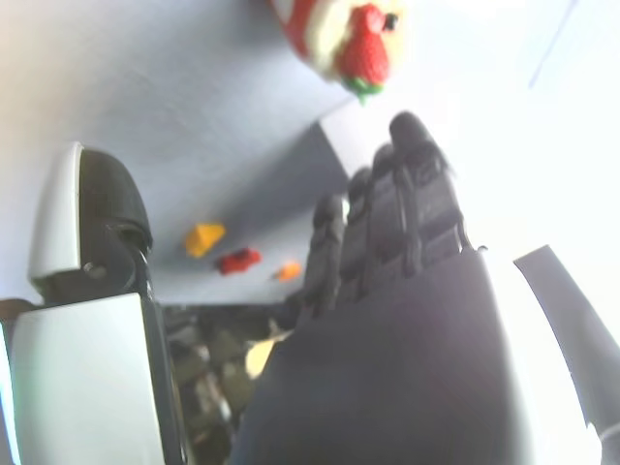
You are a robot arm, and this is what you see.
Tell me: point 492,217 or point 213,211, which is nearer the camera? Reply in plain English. Between point 492,217 and point 213,211, the one more in the foreground is point 492,217.
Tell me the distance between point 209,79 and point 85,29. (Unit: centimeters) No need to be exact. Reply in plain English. In the real scene, point 209,79 and point 85,29 are separated by 6 cm, point to point.
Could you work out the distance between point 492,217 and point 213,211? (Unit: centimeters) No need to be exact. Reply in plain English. The distance from point 492,217 to point 213,211 is 25 cm.
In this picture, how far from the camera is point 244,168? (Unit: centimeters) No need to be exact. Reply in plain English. The camera is separated from point 244,168 by 28 cm.
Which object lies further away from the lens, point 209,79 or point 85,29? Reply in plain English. Of point 209,79 and point 85,29, the more remote from the camera is point 209,79.
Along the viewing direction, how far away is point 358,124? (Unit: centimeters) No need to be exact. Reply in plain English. From the lens, point 358,124 is about 25 cm away.
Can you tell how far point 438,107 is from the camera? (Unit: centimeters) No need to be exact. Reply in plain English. Point 438,107 has a depth from the camera of 24 cm.
